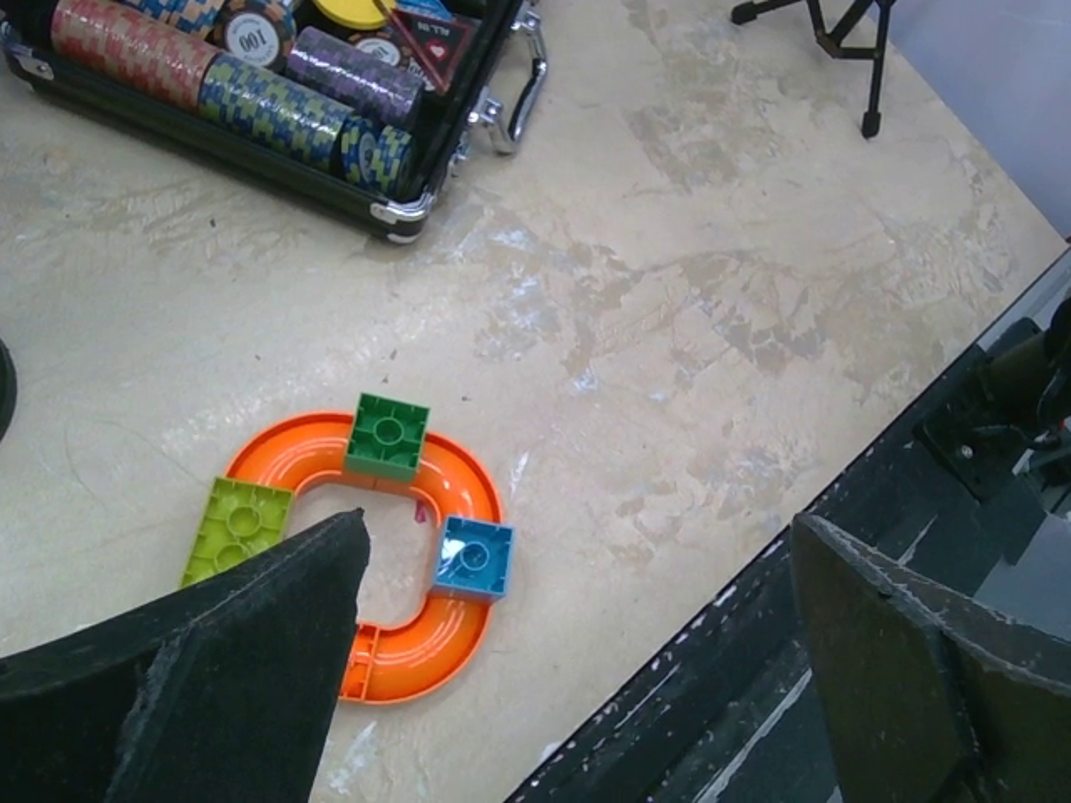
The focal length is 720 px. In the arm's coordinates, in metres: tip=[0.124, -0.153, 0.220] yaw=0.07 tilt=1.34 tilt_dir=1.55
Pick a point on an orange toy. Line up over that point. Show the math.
Orange toy: pixel (410, 656)
Spot straight below the gripper: (423, 658)
Offset right in the image ≈ -0.006 m
Offset up in the image ≈ 0.000 m
Image right, in the arm's axes = (cos(yaw), sin(yaw)) = (cos(0.07), sin(0.07)) = (0.998, 0.070)
Image up, in the arm's axes = (-sin(yaw), cos(yaw)) = (-0.070, 0.998)
Move = offset right × image right + offset up × image up = -0.006 × (0.998, 0.070) + 0.000 × (-0.070, 0.998) = (-0.006, 0.000) m
Target = tip + move = (0.124, -0.153) + (-0.006, 0.000) = (0.118, -0.153) m
Distance to move = √((-0.006)² + 0.000²) = 0.006 m
Lined up already (within 0.02 m)? 0.006 < 0.02, so yes
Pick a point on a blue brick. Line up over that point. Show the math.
Blue brick: pixel (474, 542)
Spot straight below the gripper: (423, 658)
Offset right in the image ≈ 0.012 m
Offset up in the image ≈ 0.047 m
Image right, in the arm's axes = (cos(yaw), sin(yaw)) = (cos(0.07), sin(0.07)) = (0.998, 0.070)
Image up, in the arm's axes = (-sin(yaw), cos(yaw)) = (-0.070, 0.998)
Move = offset right × image right + offset up × image up = 0.012 × (0.998, 0.070) + 0.047 × (-0.070, 0.998) = (0.009, 0.048) m
Target = tip + move = (0.124, -0.153) + (0.009, 0.048) = (0.133, -0.105) m
Distance to move = √(0.009² + 0.048²) = 0.049 m
Lined up already (within 0.02 m)? 0.049 ≥ 0.02, so no
